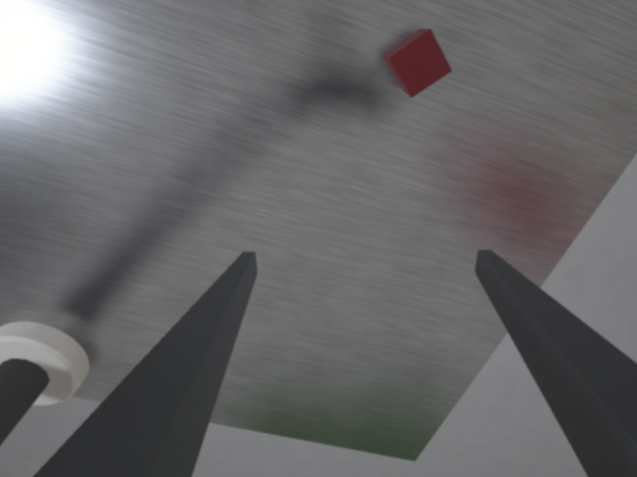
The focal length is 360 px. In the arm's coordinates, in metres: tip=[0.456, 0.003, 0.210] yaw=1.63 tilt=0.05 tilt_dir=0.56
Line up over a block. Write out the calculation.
Block: pixel (417, 61)
Spot straight below the gripper: (348, 155)
Error right in the picture ≈ 0.039 m
Error up in the picture ≈ 0.064 m
Picture right, in the arm's axes = (cos(yaw), sin(yaw)) = (cos(1.63), sin(1.63)) = (-0.059, 0.998)
Picture up, in the arm's axes = (-sin(yaw), cos(yaw)) = (-0.998, -0.059)
Move = error right × picture right + error up × picture up = 0.039 × (-0.059, 0.998) + 0.064 × (-0.998, -0.059) = (-0.066, 0.035) m
Goal = tip + move = (0.456, 0.003) + (-0.066, 0.035) = (0.390, 0.038) m
Length of the move = √((-0.066)² + 0.035²) = 0.075 m
Lined up before the move (within 0.02 m)? 0.075 ≥ 0.02, so no
